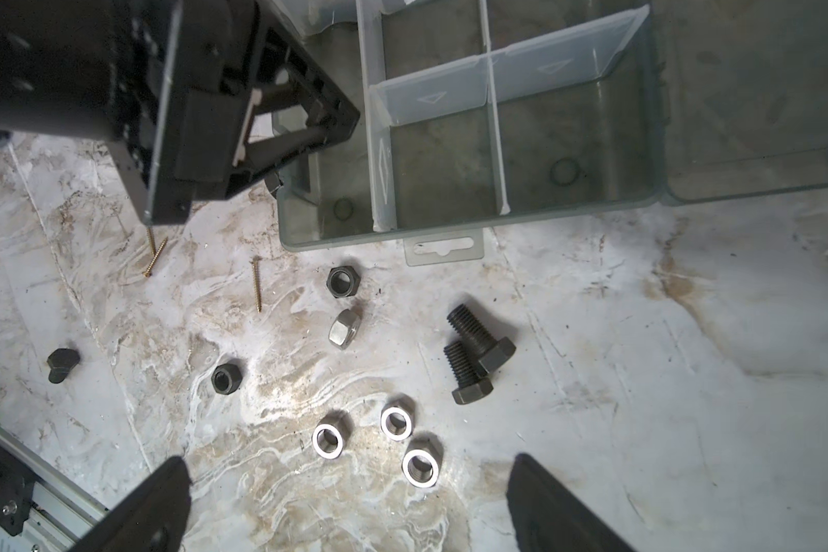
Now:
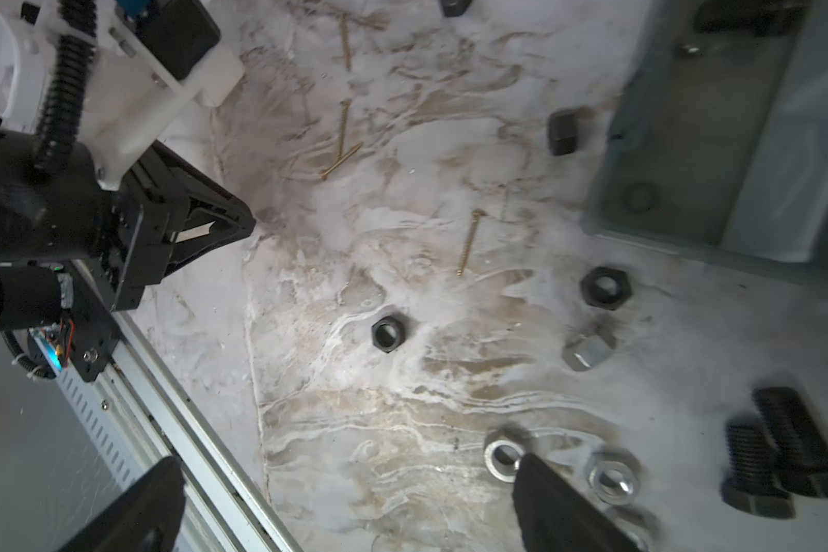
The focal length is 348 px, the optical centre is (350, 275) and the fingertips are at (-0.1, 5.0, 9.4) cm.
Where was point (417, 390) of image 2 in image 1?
[263, 414]
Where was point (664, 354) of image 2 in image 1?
[397, 312]
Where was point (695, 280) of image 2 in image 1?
[394, 252]
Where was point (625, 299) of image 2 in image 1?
[358, 283]
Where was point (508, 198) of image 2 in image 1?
[270, 240]
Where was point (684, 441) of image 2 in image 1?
[430, 370]
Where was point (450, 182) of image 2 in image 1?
[232, 244]
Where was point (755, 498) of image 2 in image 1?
[467, 389]
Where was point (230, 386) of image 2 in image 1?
[133, 479]
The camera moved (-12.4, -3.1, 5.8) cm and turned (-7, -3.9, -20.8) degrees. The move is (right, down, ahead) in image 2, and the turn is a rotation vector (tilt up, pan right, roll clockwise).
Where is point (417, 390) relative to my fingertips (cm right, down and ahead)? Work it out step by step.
Match in image 1: (263, 414)
Lens distortion: small
With the camera's turn undone = (263, 414) rotated by (7, 3.9, 20.8) degrees = (256, 332)
Disparity in x = 256 - 417 = -161 px
Pixels from centre = 256 - 350 = -94 px
Depth = (focal length · move right - pixels from centre · move ahead) / disparity = (348 · (-12.4) - (-94) · 5.8) / (-161) = (-4315.2 - (-545.2)) / (-161) = -3770 / (-161) = 23.4 cm
Right of the camera ≈ 4.5 cm
Down from the camera ≈ 7.3 cm
Offset = (right, down, depth) - fingertips = (4.5, 7.3, 23.4) - (-0.1, 5.0, 9.4) = (4.6, 2.3, 14.0) cm
If I closed now, would that point be between the fingertips? no
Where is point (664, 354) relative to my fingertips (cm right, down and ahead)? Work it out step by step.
Match in image 1: (397, 312)
Lens distortion: small
With the camera's turn undone = (397, 312) rotated by (7, 3.9, 20.8) degrees = (412, 289)
Disparity in x = 412 - 664 = -252 px
Pixels from centre = 412 - 350 = 62 px
Depth = (focal length · move right - pixels from centre · move ahead) / disparity = (348 · (-12.4) - 62 · 5.8) / (-252) = (-4315.2 - 359.6) / (-252) = -4674.8 / (-252) = 18.6 cm
Right of the camera ≈ 16.8 cm
Down from the camera ≈ 3.9 cm
Offset = (right, down, depth) - fingertips = (16.8, 3.9, 18.6) - (-0.1, 5.0, 9.4) = (16.9, -1.1, 9.2) cm
If I closed now, would that point be between the fingertips? no
